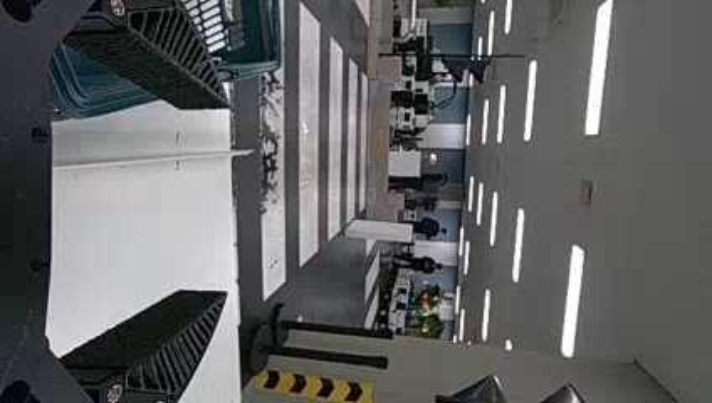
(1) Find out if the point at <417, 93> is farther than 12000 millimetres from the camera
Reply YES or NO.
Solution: NO.
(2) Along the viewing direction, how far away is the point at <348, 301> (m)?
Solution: Roughly 5.435 metres.
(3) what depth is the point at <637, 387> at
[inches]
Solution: Roughly 94.5 inches.
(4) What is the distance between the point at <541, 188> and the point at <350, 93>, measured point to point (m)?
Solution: Roughly 3.007 metres.
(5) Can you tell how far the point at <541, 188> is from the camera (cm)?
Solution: Roughly 513.9 centimetres.
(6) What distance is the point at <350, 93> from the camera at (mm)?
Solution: Roughly 4931 millimetres.
